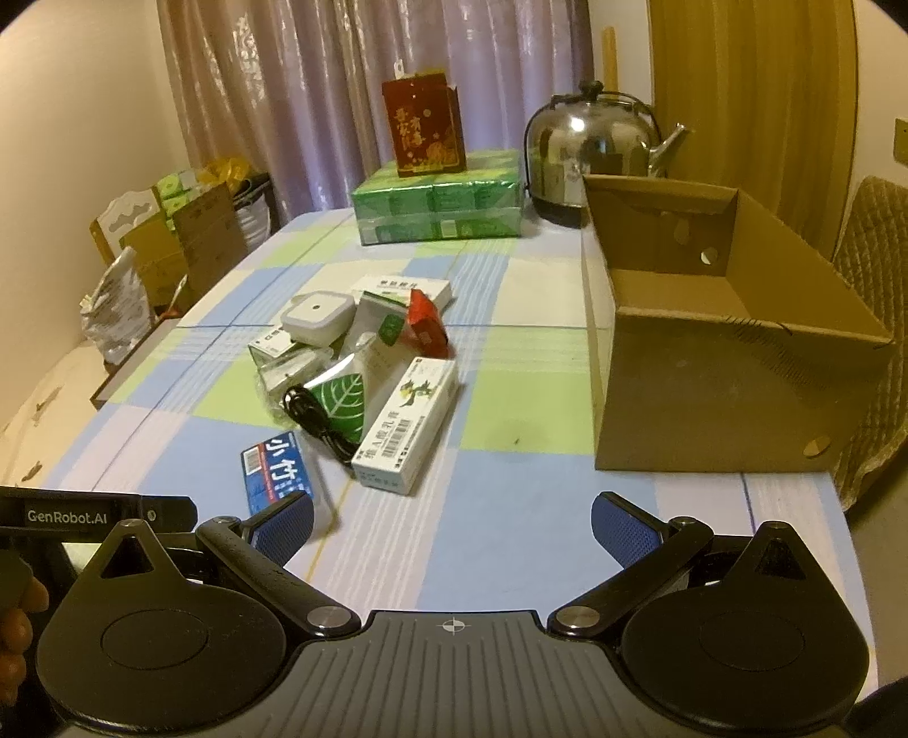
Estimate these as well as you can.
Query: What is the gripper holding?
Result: The gripper isn't holding anything.
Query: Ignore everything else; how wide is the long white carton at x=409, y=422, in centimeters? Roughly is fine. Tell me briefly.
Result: Somewhere near 5cm.
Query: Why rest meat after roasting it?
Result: To keep its juices in
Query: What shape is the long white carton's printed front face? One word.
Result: Rectangular
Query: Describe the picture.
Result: An open gripper faces a table with a checked cloth, holding a pile of small packages, a cardboard box, a green pack and a shiny metal kettle.
